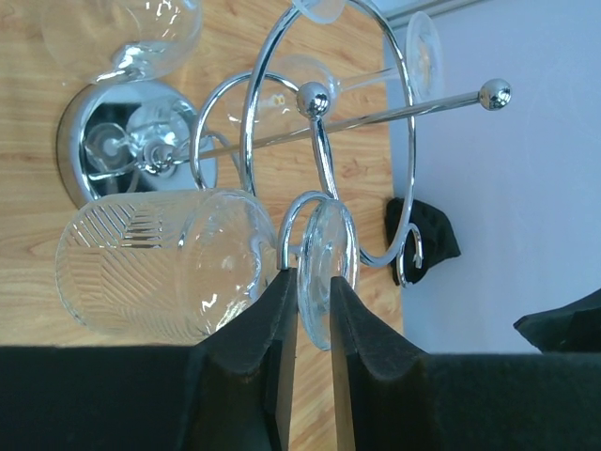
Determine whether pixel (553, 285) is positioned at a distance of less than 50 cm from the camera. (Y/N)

N

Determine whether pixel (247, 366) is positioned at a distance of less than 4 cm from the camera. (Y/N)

N

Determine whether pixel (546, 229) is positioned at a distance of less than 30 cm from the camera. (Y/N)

N

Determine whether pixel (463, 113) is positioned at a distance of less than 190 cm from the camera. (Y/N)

Y

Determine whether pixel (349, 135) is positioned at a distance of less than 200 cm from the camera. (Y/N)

Y

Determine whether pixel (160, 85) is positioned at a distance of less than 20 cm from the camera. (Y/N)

N

